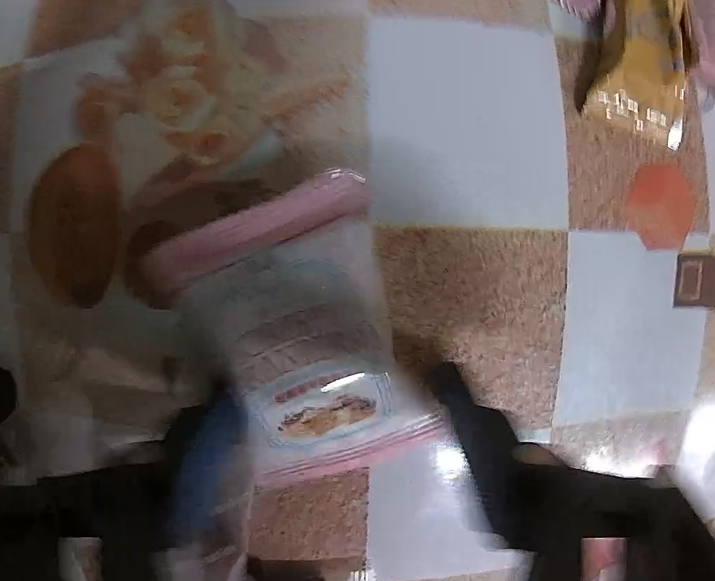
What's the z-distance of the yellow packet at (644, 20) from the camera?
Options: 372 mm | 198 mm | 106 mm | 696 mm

106 mm

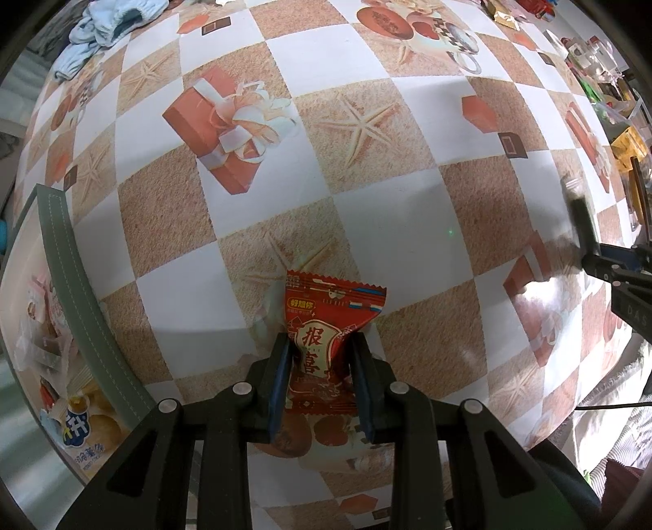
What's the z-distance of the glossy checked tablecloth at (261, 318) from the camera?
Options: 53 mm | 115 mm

115 mm

